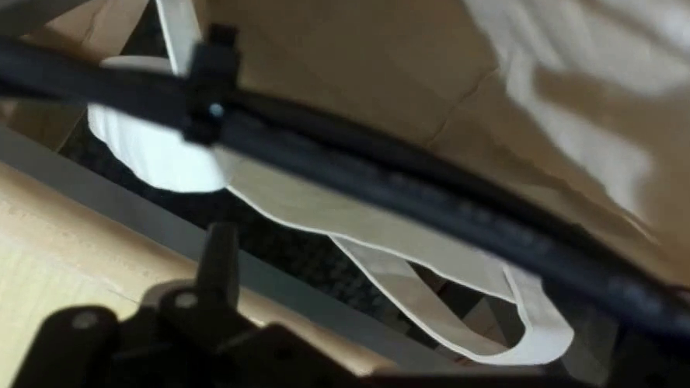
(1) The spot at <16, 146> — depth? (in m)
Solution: Depth: 0.297 m.
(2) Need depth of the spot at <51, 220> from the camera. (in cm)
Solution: The spot at <51, 220> sits about 28.2 cm away.
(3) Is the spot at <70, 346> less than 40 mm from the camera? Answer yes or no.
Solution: No
